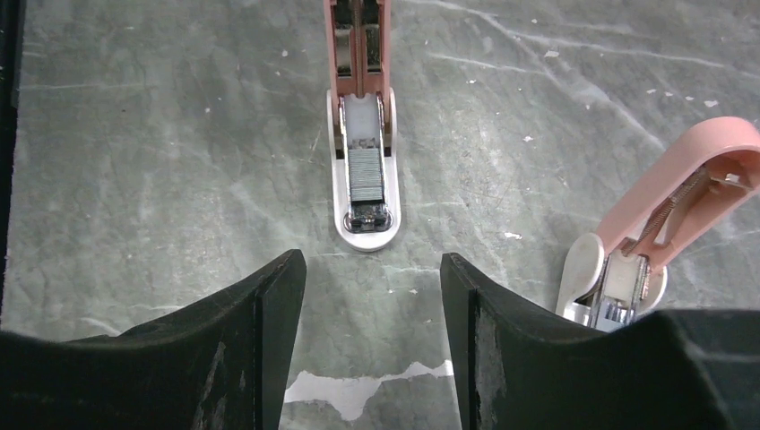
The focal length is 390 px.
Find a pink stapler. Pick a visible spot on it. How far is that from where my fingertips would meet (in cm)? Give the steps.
Where the fingertips would meet: at (372, 262), depth ≈ 14.9 cm
Pink stapler: at (359, 94), depth ≈ 15.5 cm
Ahead = object depth - fingertip depth = 15.5 - 14.9 = 0.6 cm
Right of the fingertips ≈ -0.5 cm
Down from the fingertips ≈ -6.6 cm
Total distance = √(ahead² + right² + down²) = √(0.6² + (-0.5)² + (-6.6)²) = 6.6 cm
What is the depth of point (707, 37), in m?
0.200
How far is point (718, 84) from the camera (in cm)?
19.4
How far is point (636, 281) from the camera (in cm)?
14.7
